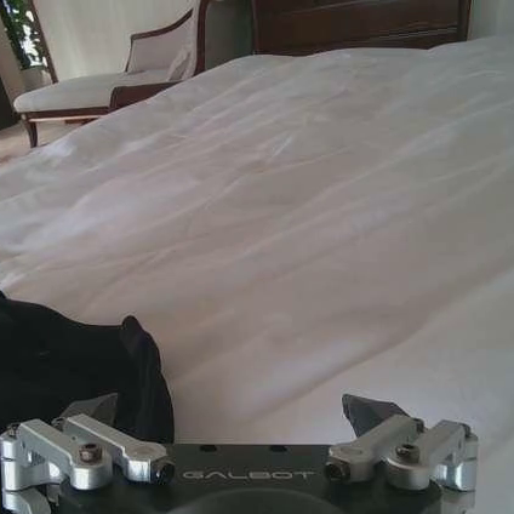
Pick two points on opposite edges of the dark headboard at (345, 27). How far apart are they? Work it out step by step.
Physical size: about 113.0 cm
Endpoints: (255, 27), (467, 27)
Apparent size = 467 - 255 = 212 px
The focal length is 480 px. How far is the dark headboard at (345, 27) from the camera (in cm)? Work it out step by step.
Distance from the camera = focal length * physical size / apparent size = 480 * 113.0 / 212 = 255.8 cm
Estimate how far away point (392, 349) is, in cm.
30.1
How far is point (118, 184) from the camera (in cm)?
64.5
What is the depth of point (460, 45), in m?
1.104
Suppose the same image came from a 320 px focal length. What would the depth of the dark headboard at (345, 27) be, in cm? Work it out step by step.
Distance from the camera = focal length * physical size / apparent size = 320 * 113.0 / 212 = 170.6 cm
